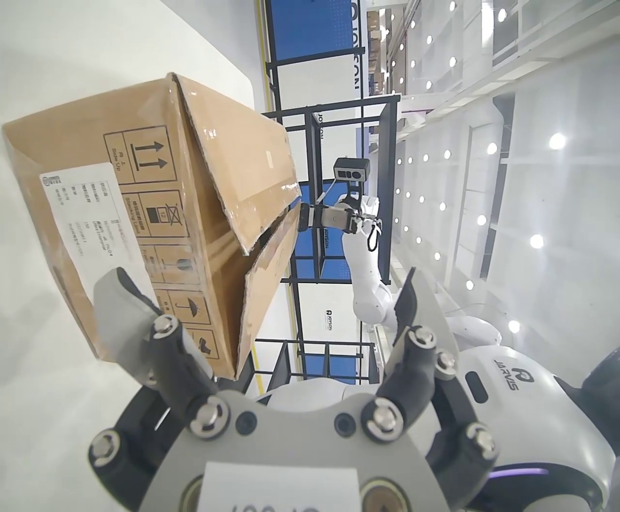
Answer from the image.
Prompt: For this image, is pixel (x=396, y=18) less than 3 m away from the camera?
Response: no

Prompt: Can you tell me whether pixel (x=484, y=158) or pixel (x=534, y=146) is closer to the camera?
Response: pixel (x=534, y=146)

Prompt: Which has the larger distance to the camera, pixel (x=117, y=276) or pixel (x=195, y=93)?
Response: pixel (x=195, y=93)

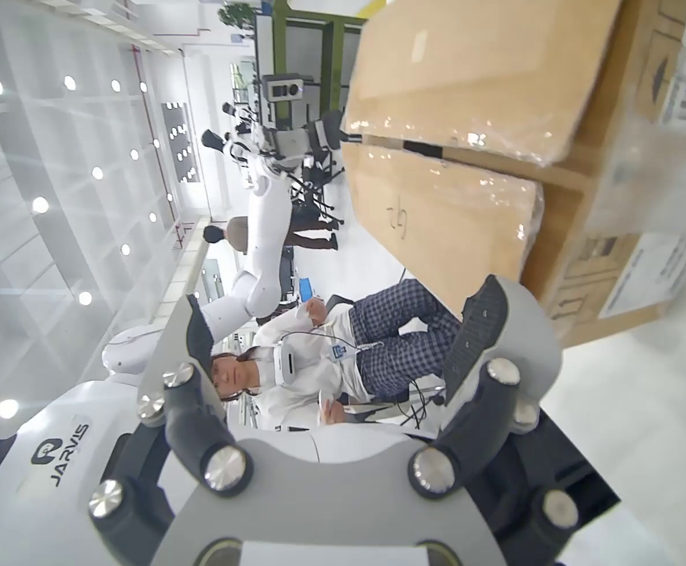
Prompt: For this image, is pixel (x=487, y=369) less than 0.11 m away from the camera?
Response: yes

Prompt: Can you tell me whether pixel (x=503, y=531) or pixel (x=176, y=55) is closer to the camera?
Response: pixel (x=503, y=531)

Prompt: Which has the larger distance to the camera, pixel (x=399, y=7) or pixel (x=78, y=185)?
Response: pixel (x=78, y=185)

